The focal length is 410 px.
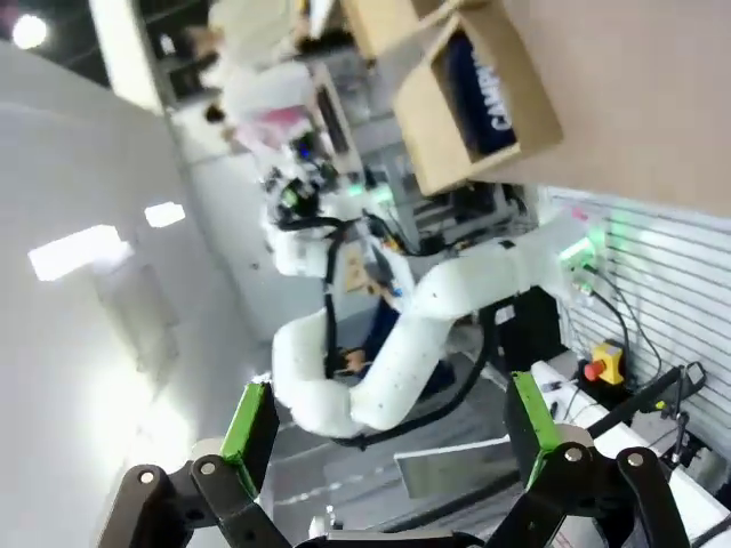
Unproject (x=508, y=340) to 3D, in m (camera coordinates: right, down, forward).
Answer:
(0.799, 0.327, 2.216)

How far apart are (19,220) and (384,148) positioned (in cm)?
206.4

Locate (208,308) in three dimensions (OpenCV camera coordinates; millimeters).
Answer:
(-1831, 314, 4648)

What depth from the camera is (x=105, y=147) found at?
3078mm

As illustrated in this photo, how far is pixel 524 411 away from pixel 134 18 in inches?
283.91

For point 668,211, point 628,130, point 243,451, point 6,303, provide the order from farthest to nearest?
point 6,303 > point 668,211 > point 628,130 > point 243,451

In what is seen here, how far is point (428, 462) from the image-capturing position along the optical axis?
2.576ft

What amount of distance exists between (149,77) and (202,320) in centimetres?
385.8

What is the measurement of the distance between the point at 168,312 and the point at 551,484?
3.795 meters

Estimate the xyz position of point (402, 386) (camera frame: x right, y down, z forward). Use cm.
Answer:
(7.0, 19.4, 75.7)

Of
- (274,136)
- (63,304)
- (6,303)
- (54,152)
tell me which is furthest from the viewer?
(274,136)

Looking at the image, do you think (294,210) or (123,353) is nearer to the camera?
(294,210)

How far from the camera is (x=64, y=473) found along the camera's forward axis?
1394mm

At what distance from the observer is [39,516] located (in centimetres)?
110.7

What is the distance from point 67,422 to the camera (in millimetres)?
1581

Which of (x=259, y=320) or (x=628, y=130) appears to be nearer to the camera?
(x=628, y=130)

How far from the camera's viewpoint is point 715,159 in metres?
0.322

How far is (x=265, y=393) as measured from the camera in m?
0.135

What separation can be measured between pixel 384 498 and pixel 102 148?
3.897 m

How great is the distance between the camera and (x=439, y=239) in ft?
7.853

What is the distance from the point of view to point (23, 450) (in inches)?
47.21

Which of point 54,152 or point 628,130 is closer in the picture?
point 628,130
